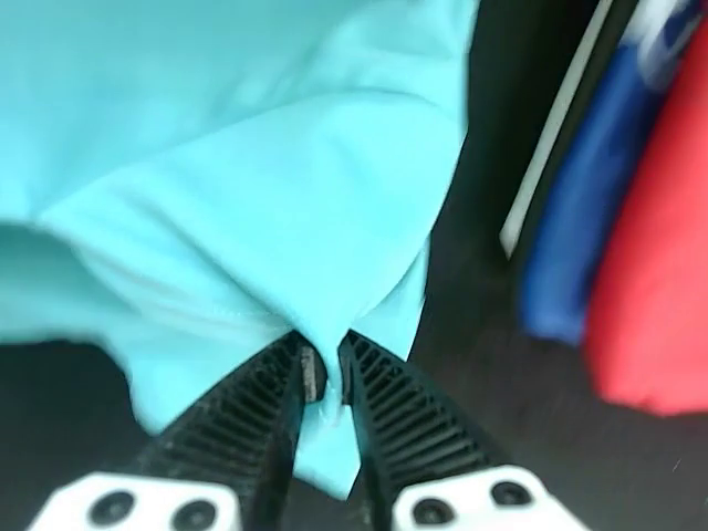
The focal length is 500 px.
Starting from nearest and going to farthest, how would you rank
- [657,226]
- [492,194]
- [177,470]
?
[177,470]
[657,226]
[492,194]

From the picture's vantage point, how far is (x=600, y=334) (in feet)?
0.530

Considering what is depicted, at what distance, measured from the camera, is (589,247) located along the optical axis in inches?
6.70

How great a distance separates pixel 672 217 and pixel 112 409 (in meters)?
0.250

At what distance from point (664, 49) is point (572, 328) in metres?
0.095

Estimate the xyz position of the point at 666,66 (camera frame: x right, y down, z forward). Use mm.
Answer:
(96, -64, 161)

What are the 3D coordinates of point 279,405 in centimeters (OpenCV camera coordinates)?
(-1.8, 2.8, 10.2)

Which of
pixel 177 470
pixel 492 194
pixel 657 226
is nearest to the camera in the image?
pixel 177 470

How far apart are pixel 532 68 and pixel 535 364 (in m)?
0.135

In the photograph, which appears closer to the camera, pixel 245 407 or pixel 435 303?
pixel 245 407

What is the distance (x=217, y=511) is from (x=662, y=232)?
0.461 feet

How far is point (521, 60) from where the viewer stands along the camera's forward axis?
20.8 cm

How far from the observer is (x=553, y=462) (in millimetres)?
257

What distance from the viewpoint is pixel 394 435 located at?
0.309ft

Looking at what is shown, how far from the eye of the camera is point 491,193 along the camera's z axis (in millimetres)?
221

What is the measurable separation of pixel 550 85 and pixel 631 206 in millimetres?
77

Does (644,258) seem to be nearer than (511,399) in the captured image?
Yes

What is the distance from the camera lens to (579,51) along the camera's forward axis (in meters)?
0.206

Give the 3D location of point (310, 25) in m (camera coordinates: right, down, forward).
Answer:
(-0.022, -0.092, 0.192)

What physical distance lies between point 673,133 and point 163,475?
0.159m

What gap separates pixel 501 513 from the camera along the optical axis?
0.072 metres

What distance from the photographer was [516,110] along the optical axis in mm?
212

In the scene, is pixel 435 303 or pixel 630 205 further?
pixel 435 303
